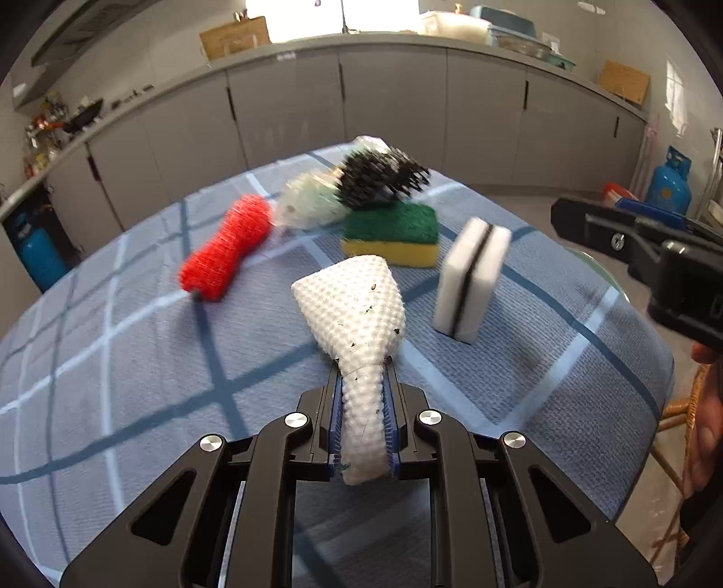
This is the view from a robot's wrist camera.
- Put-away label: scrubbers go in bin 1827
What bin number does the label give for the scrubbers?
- The label says the scrubbers go in bin 1827.
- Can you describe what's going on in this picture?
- A black gripper is holding a white textured cloth or mesh item over a table in a kitchen. Several cleaning items, including sponges and a red scrubber, sit on the blue checked tablecloth. Grey cabinets and a countertop line the room behind.
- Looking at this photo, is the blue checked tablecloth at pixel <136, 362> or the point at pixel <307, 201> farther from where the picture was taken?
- The point at pixel <307, 201>
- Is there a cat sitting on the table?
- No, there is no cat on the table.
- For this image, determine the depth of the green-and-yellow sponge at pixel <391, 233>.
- 19.0 cm
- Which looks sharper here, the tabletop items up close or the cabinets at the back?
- The items up close look sharper, while the cabinets at the back are softer.
